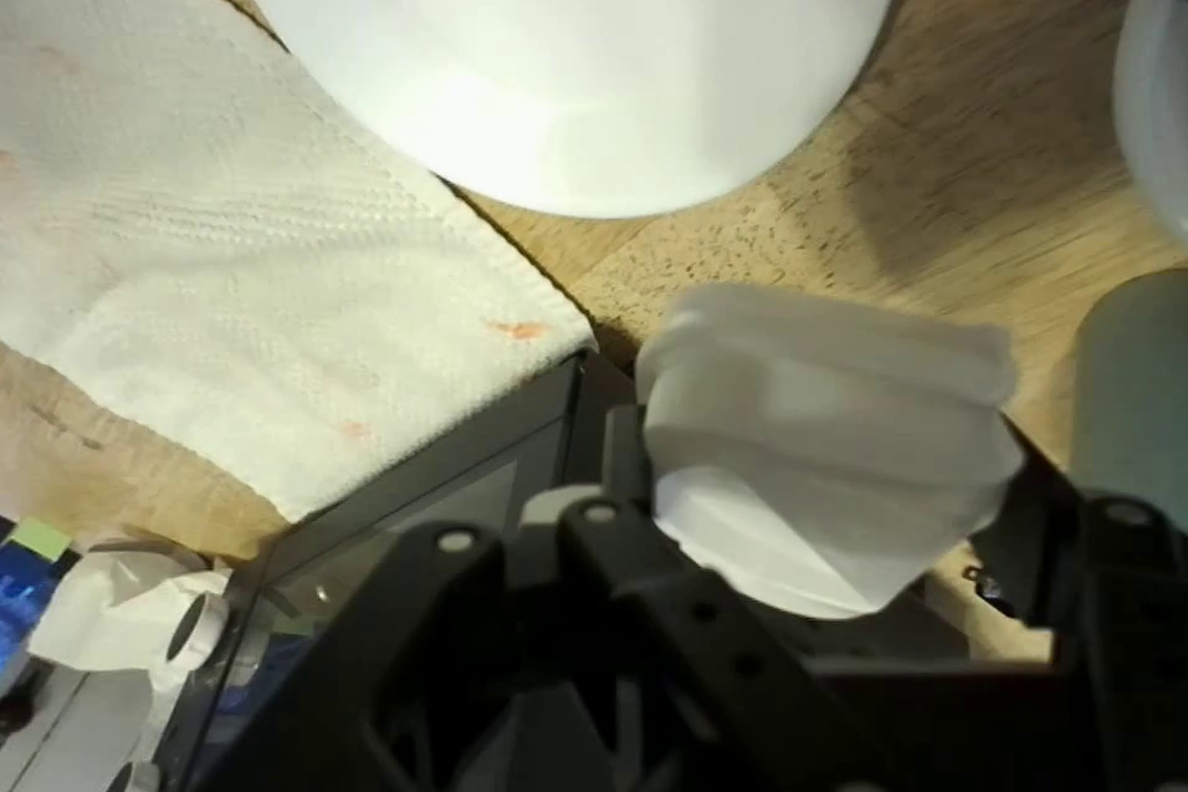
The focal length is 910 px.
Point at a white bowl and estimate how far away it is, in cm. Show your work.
Location: (594, 47)
Edges: (297, 57), (865, 57)
Span in pixels = 865 - 297 = 568 px
Actual span ~ 16.0 cm
Depth = focal length * actual span / span in pixels = 910 * 16.0 / 568 = 25.6 cm
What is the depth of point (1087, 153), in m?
0.257
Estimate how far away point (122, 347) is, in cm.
43.5
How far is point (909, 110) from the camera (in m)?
0.259
